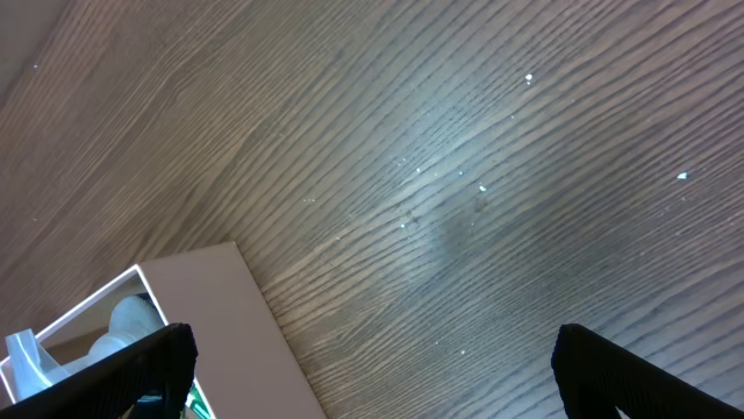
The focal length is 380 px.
How far forward is the box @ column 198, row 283, measured from the fingertips along where the gripper points?
6.7 in
